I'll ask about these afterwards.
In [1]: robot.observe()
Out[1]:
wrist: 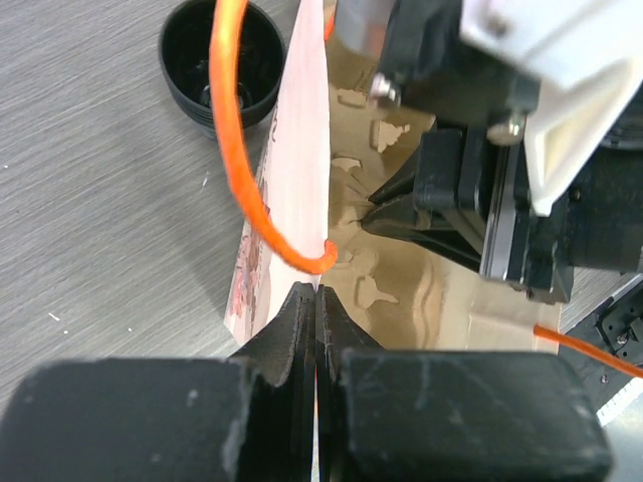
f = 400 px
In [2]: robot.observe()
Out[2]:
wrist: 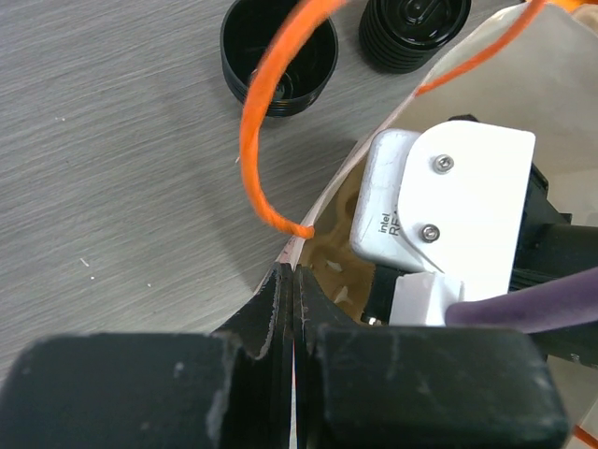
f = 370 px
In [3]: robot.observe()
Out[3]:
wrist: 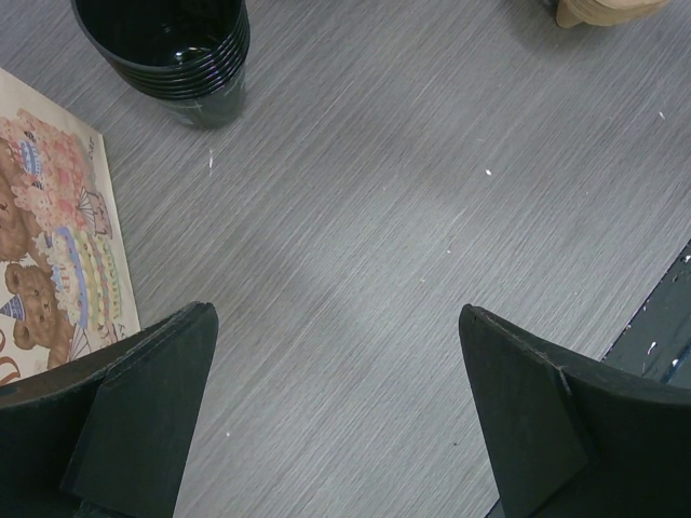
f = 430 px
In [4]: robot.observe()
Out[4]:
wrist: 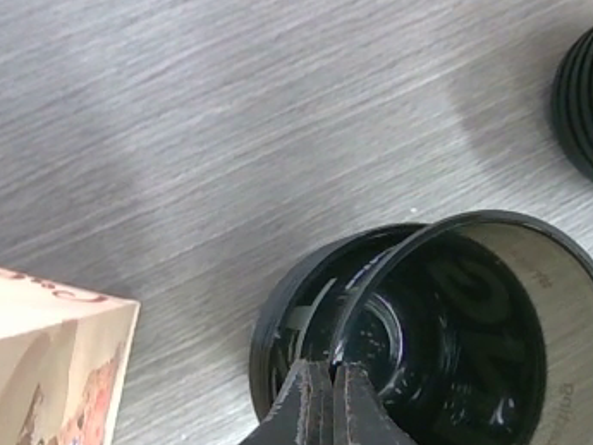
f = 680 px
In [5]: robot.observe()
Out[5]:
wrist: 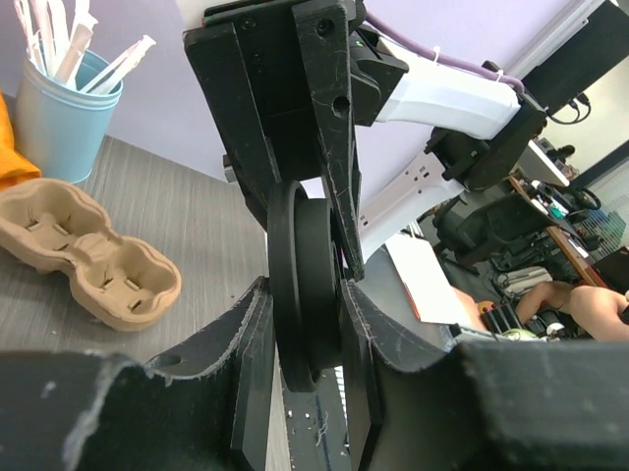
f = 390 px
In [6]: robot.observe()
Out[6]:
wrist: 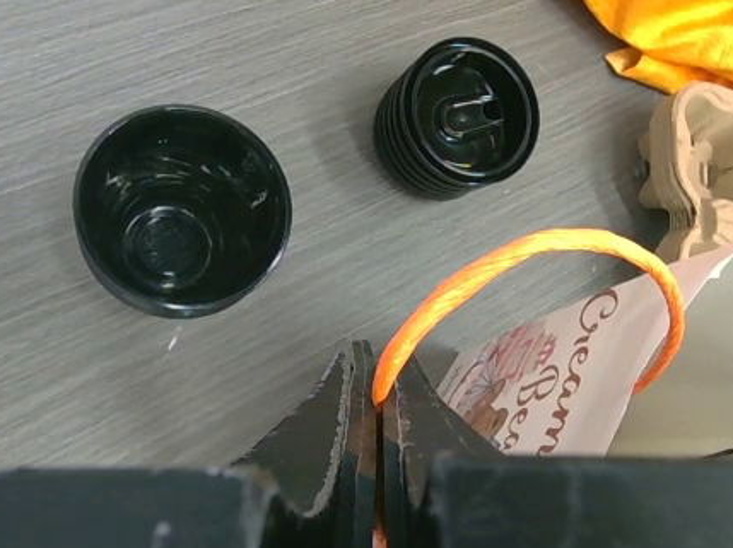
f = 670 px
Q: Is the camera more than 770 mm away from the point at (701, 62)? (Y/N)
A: N
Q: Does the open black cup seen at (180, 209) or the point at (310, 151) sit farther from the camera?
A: point at (310, 151)
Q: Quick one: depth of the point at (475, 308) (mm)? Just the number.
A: 464
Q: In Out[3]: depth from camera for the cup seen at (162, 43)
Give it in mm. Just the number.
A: 305
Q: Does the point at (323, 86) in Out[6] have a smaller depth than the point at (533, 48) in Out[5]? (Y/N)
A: Y
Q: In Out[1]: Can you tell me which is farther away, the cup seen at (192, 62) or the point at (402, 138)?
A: cup seen at (192, 62)
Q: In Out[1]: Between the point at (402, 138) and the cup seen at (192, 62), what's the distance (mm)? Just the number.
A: 190
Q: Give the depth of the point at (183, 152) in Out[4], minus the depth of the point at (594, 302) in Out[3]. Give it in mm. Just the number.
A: -73
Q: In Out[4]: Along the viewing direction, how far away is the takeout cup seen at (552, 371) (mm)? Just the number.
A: 194
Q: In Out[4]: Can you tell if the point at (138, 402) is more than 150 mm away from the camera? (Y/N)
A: Y
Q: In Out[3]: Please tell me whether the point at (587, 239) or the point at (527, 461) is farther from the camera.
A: point at (587, 239)
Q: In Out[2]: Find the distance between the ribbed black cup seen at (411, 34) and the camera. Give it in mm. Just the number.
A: 362
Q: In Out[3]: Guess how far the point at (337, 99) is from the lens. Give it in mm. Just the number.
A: 365
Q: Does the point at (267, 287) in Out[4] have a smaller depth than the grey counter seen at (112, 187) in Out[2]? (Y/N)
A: Y
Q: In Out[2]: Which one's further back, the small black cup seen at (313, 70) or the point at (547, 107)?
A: small black cup seen at (313, 70)
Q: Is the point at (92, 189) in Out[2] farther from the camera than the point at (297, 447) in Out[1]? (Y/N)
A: Y
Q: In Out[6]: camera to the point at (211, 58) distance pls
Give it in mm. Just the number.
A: 427
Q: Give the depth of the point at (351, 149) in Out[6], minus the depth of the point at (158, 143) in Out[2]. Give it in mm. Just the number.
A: 69
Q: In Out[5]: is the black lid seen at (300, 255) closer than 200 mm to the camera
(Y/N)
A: Y
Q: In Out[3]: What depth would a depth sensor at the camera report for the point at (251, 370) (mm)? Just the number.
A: 345
